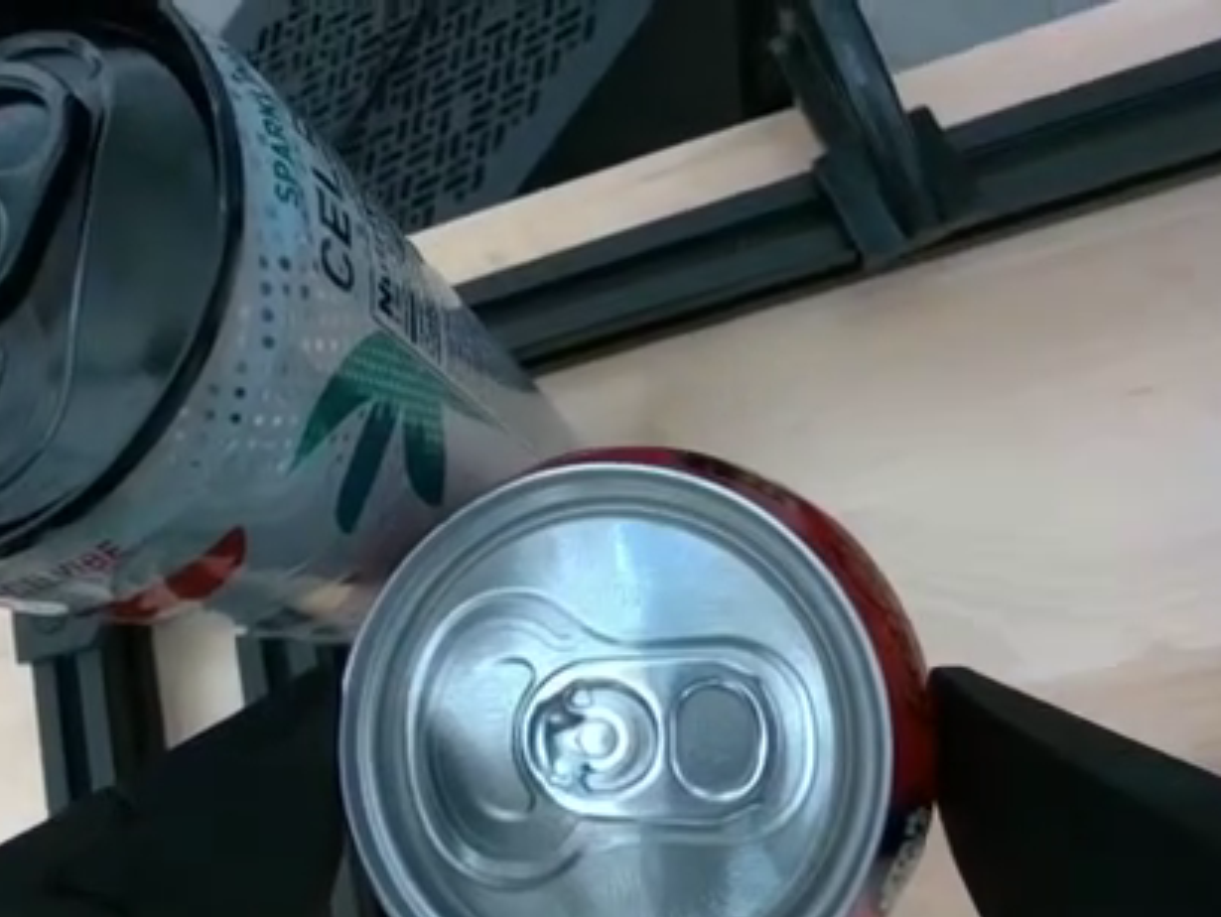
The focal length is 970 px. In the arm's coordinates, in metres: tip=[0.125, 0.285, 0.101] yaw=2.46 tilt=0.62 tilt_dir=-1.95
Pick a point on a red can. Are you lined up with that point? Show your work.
Red can: at (606, 790)
Where the gripper would land, going straight down: (643, 713)
Offset right in the picture: about -0.001 m
Offset up in the picture: about -0.008 m
Picture right, in the arm's axes = (cos(yaw), sin(yaw)) = (cos(2.46), sin(2.46)) = (-0.777, 0.630)
Picture up, in the arm's axes = (-sin(yaw), cos(yaw)) = (-0.630, -0.777)
Move = offset right * picture right + offset up * picture up = -0.001 * (-0.777, 0.630) + (-0.008) * (-0.630, -0.777) = (0.006, 0.006) m
Target = tip + move = (0.125, 0.285) + (0.006, 0.006) = (0.131, 0.291) m
Distance to move = sqrt(0.006^2 + 0.006^2) = 0.008 m
Lined up (within 0.02 m)? 0.008 < 0.02, so yes
